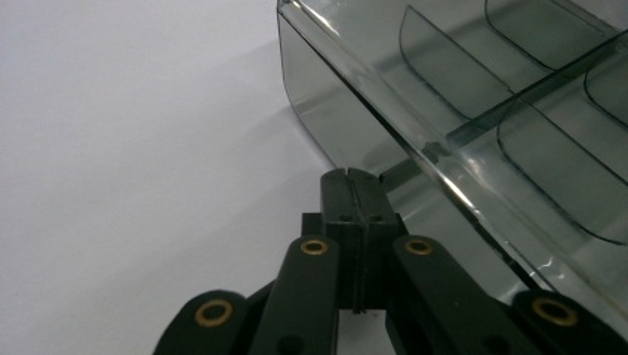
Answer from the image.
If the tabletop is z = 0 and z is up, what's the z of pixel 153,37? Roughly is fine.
0 cm.
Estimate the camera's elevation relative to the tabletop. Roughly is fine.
11 cm.
